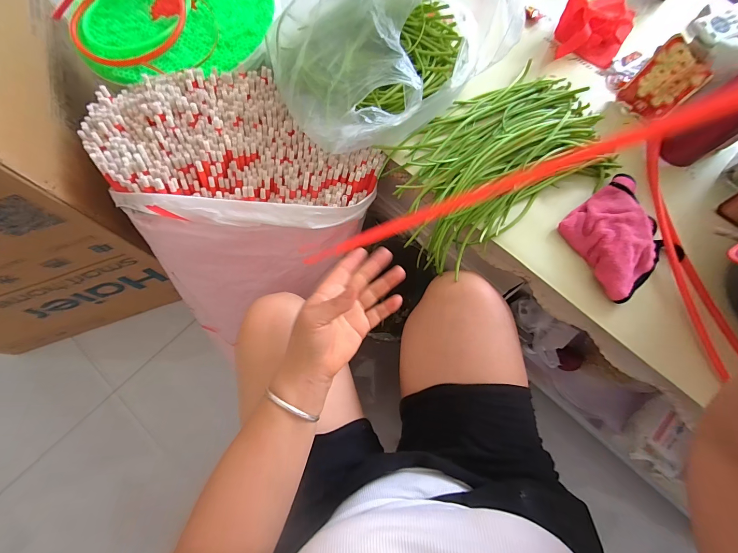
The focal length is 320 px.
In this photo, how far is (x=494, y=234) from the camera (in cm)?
46.6

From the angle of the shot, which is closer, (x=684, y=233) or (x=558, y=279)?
(x=558, y=279)

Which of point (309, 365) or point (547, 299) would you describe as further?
point (547, 299)

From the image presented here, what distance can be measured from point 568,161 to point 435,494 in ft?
1.613

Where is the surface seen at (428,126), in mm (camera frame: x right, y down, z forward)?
(97, -245, 524)

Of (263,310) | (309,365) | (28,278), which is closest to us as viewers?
(309,365)

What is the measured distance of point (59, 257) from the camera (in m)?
0.582

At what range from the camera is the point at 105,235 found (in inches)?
23.20

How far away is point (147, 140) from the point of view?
0.490 m

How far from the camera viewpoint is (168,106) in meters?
0.487

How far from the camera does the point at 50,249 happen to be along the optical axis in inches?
22.58

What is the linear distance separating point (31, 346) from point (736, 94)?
1548 mm

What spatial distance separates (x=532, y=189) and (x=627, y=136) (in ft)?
0.767

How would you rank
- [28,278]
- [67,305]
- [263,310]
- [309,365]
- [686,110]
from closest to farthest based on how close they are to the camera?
[309,365]
[263,310]
[686,110]
[28,278]
[67,305]

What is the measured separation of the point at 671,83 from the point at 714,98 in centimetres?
7.2

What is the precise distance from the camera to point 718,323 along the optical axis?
0.436m

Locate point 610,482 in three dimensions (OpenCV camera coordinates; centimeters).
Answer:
(61.6, 52.6, 82.1)

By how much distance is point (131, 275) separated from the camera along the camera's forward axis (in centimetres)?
71.7

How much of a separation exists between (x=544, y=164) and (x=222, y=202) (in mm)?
480

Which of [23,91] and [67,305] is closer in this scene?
[23,91]

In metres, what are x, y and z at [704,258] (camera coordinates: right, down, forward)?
(0.518, -0.028, 0.496)

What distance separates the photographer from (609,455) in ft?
2.674

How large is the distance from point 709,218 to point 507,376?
425 mm
